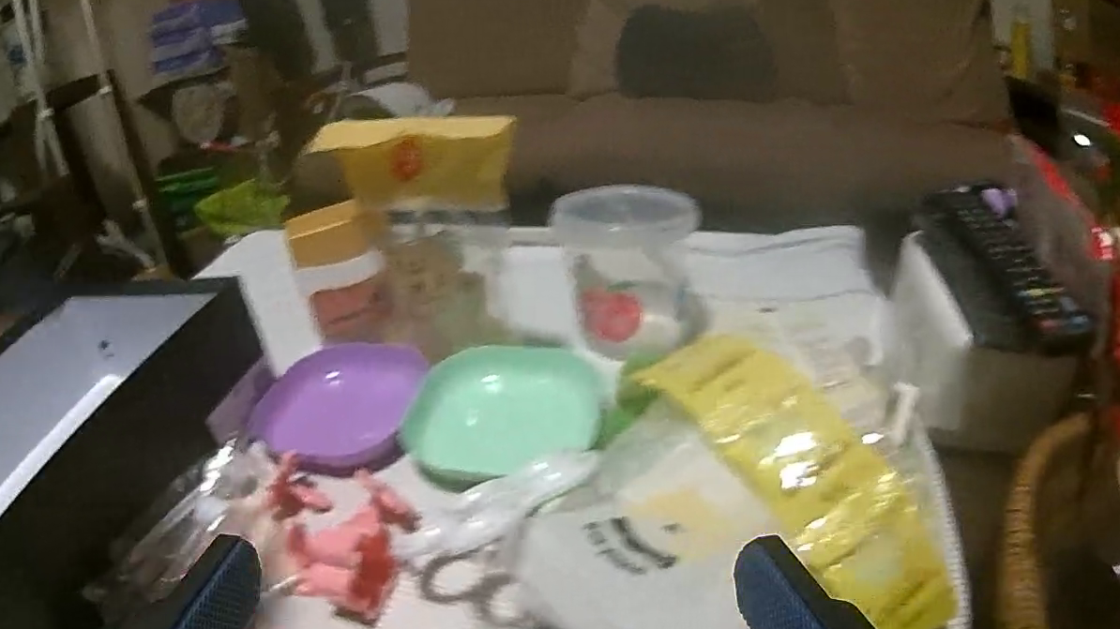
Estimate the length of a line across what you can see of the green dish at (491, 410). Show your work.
Actual size ≈ 14.1 cm
Opposite edges: (399, 436), (600, 380)
Apparent size = √((600 − 399)² + (436 − 380)²) = 209 px
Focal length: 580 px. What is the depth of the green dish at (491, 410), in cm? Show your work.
Distance from the camera = focal length × actual size ÷ apparent size = 580 × 14.1 ÷ 209 = 39.1 cm
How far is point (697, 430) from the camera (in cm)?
27.1
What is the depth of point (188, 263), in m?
1.562
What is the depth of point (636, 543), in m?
0.233
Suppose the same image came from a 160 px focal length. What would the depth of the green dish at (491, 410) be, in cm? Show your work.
Distance from the camera = focal length × actual size ÷ apparent size = 160 × 14.1 ÷ 209 = 10.8 cm
